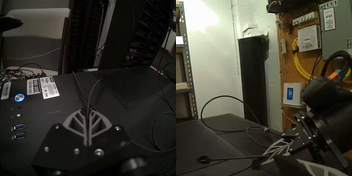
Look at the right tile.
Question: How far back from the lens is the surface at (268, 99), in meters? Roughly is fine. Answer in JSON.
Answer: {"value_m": 1.91}

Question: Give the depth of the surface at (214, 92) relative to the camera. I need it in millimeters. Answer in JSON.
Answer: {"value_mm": 1771}

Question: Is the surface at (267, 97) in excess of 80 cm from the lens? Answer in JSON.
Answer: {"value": true}

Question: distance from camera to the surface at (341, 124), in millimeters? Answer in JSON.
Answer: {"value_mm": 203}

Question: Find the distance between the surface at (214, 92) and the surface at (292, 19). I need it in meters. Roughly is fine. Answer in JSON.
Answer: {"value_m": 1.06}

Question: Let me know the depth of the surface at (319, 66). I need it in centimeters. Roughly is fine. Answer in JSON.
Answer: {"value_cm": 131}

